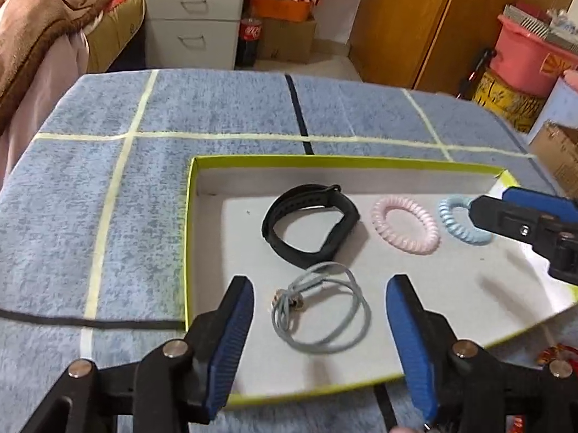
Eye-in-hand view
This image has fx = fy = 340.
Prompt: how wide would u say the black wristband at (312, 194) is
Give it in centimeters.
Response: Roughly 5.2 cm.

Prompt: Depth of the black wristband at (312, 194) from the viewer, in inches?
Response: 9.1 in or so.

